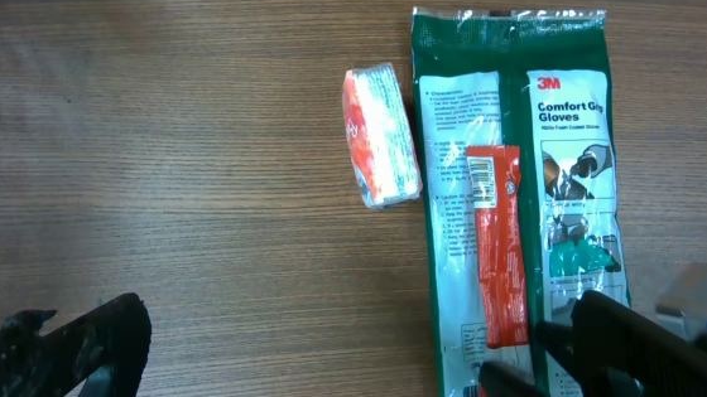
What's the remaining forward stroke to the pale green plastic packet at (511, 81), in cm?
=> 19.3 centimetres
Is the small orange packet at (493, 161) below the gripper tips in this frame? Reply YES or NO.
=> NO
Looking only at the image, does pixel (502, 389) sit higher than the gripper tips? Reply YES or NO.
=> NO
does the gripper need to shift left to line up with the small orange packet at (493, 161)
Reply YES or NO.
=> NO
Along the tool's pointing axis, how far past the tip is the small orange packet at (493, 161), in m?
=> 0.159 metres
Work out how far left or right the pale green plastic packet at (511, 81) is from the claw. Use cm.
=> Right 9.6 centimetres
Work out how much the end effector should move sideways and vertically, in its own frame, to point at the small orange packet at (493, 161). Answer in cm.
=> Right 8.0 centimetres, then down 3.4 centimetres
